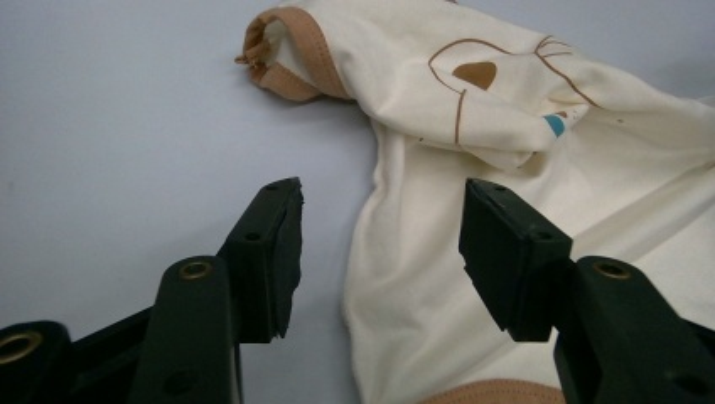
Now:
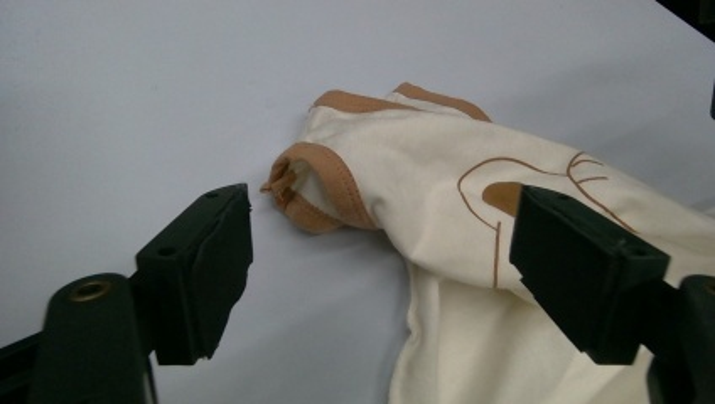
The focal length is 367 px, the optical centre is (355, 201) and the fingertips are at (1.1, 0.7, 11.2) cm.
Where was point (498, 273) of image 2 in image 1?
[459, 131]
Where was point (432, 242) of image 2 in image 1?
[399, 102]
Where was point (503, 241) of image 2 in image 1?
[467, 102]
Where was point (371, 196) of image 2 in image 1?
[340, 50]
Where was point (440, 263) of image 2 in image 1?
[406, 120]
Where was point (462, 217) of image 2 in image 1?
[430, 84]
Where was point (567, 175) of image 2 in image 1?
[534, 53]
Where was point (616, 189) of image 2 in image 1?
[580, 61]
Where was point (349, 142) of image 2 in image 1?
[321, 5]
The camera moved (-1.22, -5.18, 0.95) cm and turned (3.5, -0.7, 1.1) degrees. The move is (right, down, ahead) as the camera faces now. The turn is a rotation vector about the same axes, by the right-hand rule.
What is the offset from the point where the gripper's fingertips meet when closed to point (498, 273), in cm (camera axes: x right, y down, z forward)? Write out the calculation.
Same point in image 1: (459, 131)
Lens distortion: small
With the camera's turn undone = (459, 131) rotated by (-3.5, 0.7, -1.1) degrees = (462, 152)
Shift in y = 152 - 273 = -121 px
Pixels from centre = 152 - 201 = -49 px
Depth = (focal length × move down - pixels from centre × move ahead) / shift = (367 × (-5.18) - (-49) × 0.95) / (-121) = (-1901.06 - (-46.55)) / (-121) = -1854.51 / (-121) = 15.3 cm
Right of the camera = (x - centre x) × depth / focal length = (498 - 355) × 15.3 / 367 = 6.0 cm
Down from the camera = (y - centre y) × depth / focal length = (273 - 201) × 15.3 / 367 = 3.0 cm
From the fingertips = (right, down, depth) - fingertips = (6.0, 3.0, 15.3) - (1.1, 0.7, 11.2) = (4.9, 2.3, 4.1) cm
Between the fingers? no
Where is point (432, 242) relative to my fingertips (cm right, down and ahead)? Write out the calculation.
Same point in image 1: (399, 102)
Lens distortion: small
With the camera's turn undone = (399, 102) rotated by (-3.5, 0.7, -1.1) degrees = (401, 125)
Shift in y = 125 - 242 = -117 px
Pixels from centre = 125 - 201 = -76 px
Depth = (focal length × move down - pixels from centre × move ahead) / shift = (367 × (-5.18) - (-76) × 0.95) / (-117) = (-1901.06 - (-72.2)) / (-117) = -1828.86 / (-117) = 15.6 cm
Right of the camera = (x - centre x) × depth / focal length = (432 - 355) × 15.6 / 367 = 3.3 cm
Down from the camera = (y - centre y) × depth / focal length = (242 - 201) × 15.6 / 367 = 1.7 cm
From the fingertips = (right, down, depth) - fingertips = (3.3, 1.7, 15.6) - (1.1, 0.7, 11.2) = (2.2, 1.0, 4.4) cm
Between the fingers? no
